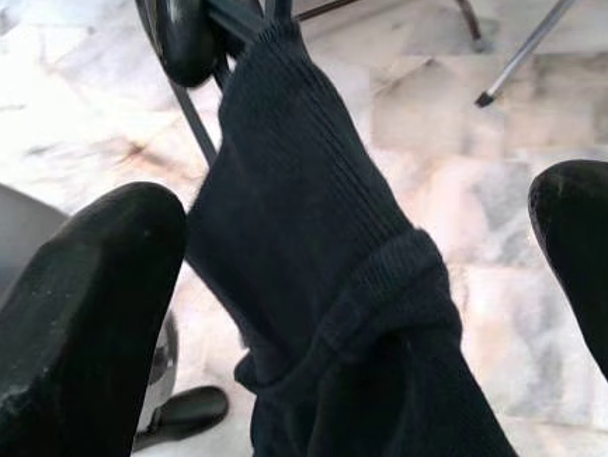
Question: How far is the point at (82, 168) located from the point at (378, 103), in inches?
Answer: My estimate is 24.4 inches.

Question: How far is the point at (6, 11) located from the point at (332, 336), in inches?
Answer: My estimate is 60.2 inches.

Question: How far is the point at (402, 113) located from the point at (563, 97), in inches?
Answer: My estimate is 13.5 inches.

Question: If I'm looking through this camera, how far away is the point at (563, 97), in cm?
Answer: It's roughly 119.4 centimetres from the lens.

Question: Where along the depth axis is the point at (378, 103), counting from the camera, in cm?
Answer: Roughly 121.7 centimetres from the viewpoint.

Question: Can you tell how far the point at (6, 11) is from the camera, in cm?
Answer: Estimated at 134.7 centimetres.

